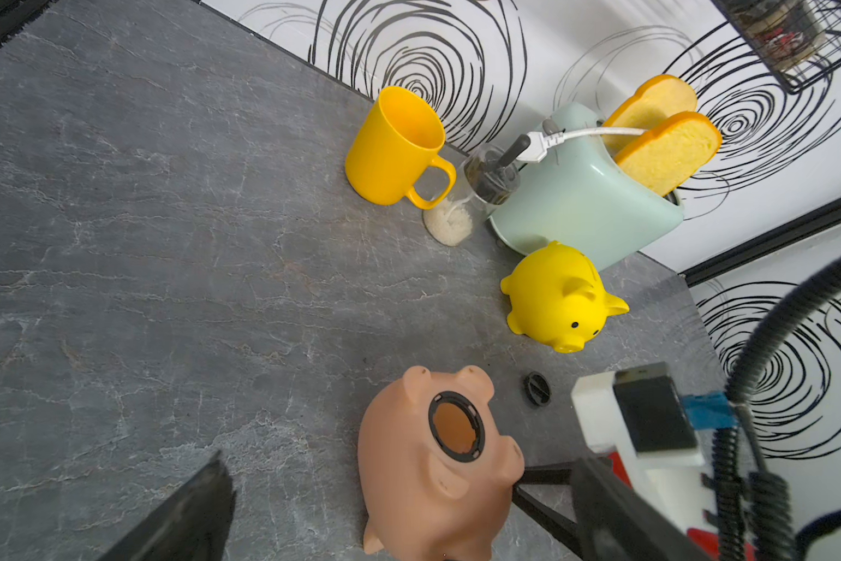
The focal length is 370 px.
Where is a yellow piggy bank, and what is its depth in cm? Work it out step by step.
Pixel: (562, 303)
Endpoints: (518, 333), (595, 268)
Apparent span = sqrt((595 - 518)^2 + (333 - 268)^2) = 101 px
True span: about 11.1 cm
Depth = focal length * true span / apparent span = 370 * 11.1 / 101 = 40.7 cm
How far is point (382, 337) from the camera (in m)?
0.358
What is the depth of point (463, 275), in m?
0.458
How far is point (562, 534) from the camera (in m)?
0.252
